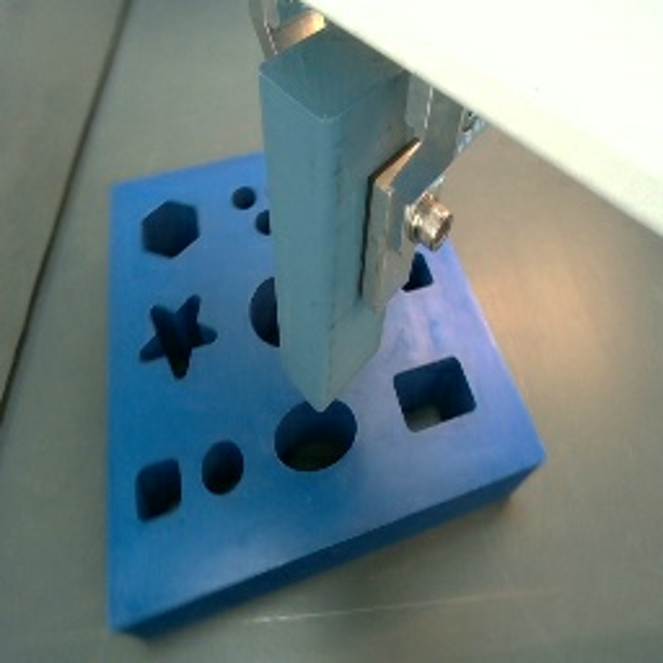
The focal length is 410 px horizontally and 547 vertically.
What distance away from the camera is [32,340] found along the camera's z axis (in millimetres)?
301

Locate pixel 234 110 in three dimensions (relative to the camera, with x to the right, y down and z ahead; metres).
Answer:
(-0.094, -0.177, 0.424)

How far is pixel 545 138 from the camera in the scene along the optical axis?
2.46 inches

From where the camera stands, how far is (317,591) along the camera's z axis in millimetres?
233

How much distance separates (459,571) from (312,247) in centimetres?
19.1

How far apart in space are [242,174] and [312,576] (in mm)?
217

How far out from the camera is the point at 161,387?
23.1cm

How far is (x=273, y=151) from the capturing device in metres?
0.116

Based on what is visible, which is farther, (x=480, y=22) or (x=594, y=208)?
(x=594, y=208)

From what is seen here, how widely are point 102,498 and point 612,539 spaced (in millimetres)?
319

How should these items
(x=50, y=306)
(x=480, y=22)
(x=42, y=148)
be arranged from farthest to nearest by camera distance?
(x=42, y=148)
(x=50, y=306)
(x=480, y=22)

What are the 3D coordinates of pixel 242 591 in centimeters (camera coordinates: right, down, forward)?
(-4.2, 9.9, 20.6)

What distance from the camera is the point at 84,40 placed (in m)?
0.427

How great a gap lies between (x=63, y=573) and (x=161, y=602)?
3.66 inches

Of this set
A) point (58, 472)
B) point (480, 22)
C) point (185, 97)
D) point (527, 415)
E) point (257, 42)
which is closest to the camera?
point (480, 22)

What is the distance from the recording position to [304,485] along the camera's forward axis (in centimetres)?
20.9

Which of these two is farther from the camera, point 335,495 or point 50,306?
point 50,306

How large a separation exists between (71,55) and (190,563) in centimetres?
41.1

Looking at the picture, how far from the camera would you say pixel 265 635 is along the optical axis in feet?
0.733

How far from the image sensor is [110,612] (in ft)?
0.600

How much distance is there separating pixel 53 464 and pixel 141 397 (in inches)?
3.49

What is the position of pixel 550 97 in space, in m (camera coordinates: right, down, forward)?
(0.034, -0.027, 0.060)

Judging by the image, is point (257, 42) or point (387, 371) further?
point (257, 42)
